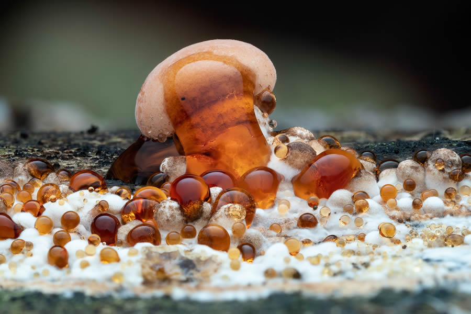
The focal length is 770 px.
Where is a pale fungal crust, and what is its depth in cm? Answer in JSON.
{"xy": [155, 85], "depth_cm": 5.5}
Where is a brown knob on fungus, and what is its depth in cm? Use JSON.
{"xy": [210, 104], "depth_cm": 5.5}
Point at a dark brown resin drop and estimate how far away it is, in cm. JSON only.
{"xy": [142, 160], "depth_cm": 5.7}
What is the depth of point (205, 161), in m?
0.06
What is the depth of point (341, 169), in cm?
5.1
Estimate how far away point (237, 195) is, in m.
0.05
